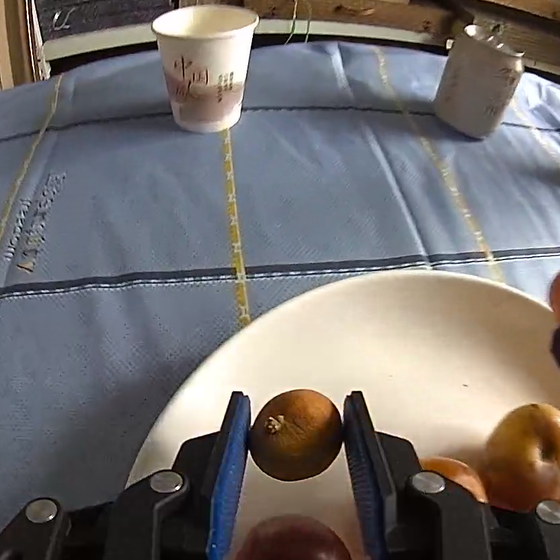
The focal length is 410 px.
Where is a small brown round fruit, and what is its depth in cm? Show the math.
Location: (297, 433)
Edge pixels: (295, 389), (295, 481)
Apparent span = 481 - 389 = 92 px
Real span ≈ 2.6 cm
Distance from the camera = focal length * real span / apparent span = 410 * 2.6 / 92 = 11.6 cm
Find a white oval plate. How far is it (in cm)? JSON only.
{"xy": [368, 331], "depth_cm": 18.1}
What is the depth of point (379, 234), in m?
0.243
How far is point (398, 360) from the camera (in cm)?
18.5
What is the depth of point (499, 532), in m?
0.067
